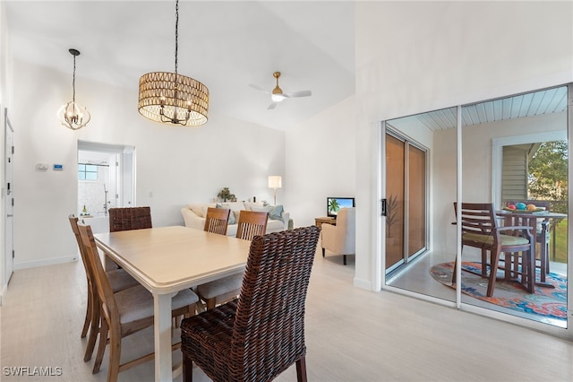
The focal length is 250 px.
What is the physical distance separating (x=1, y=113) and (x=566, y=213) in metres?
5.35

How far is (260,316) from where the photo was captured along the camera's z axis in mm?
1058

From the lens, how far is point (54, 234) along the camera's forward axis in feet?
12.7

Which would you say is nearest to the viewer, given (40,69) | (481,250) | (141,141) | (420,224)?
(481,250)

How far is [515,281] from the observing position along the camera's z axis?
236 cm

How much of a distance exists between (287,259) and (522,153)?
2511mm

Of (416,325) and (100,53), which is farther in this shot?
(100,53)

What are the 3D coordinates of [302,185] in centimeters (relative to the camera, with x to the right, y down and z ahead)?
(44, -16, 700)

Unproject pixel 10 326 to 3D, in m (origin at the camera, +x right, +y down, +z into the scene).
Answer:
(-2.30, 1.13, 2.10)

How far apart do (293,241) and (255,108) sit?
5274 mm

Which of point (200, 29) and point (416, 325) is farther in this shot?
point (200, 29)

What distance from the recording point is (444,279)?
274cm

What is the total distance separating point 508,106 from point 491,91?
0.86 ft

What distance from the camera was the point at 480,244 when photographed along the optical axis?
2467mm

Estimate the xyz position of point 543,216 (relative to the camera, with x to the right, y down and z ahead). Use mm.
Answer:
(2220, 221, 2174)

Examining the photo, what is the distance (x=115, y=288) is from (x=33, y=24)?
3.41 metres

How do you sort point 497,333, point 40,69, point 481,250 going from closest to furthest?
point 497,333 < point 481,250 < point 40,69

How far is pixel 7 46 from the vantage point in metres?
3.11

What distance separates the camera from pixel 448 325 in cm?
211

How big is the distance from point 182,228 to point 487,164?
3.11 meters

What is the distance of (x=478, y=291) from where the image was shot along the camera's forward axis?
8.13 ft

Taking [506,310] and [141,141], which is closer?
[506,310]

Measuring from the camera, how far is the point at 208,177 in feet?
18.8
